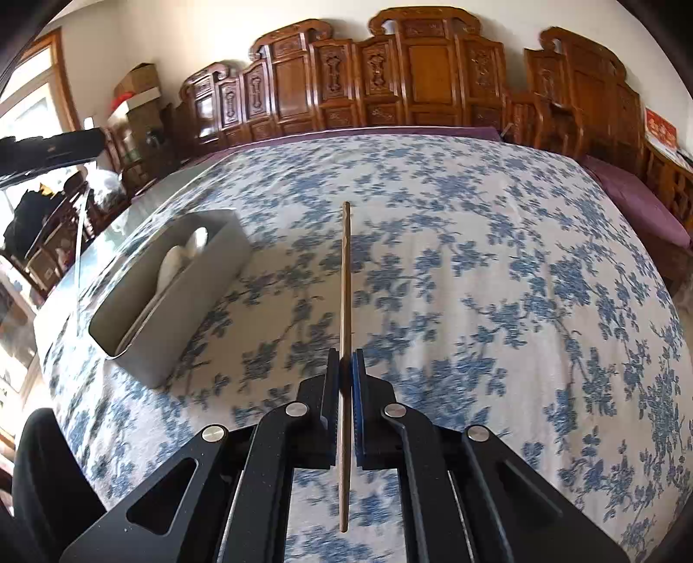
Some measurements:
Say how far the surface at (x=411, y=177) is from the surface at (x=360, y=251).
18.8 cm
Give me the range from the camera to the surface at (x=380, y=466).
6.7 cm
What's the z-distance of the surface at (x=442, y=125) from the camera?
97.2 cm
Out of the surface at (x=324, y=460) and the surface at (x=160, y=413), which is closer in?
the surface at (x=324, y=460)
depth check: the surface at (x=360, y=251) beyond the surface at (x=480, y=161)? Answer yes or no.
no
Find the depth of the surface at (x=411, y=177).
37.0 cm
